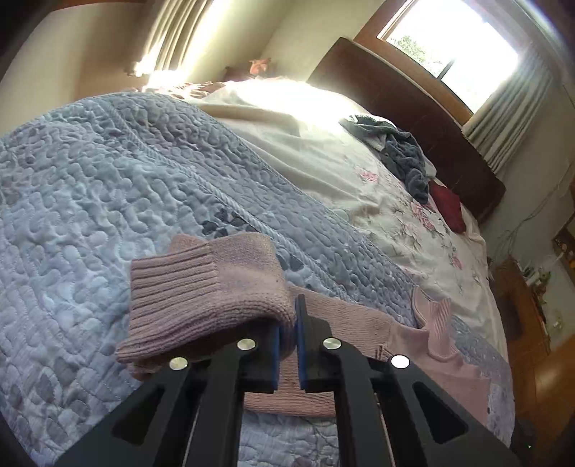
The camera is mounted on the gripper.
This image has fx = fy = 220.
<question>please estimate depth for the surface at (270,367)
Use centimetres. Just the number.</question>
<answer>6.7</answer>
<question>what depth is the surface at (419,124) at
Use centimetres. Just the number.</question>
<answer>121.3</answer>
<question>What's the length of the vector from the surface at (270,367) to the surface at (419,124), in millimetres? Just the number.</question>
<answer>1749</answer>
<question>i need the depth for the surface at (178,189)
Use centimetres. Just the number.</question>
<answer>24.3</answer>
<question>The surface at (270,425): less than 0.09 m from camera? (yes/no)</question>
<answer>no</answer>
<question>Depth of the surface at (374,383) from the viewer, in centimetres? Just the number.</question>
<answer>6.1</answer>
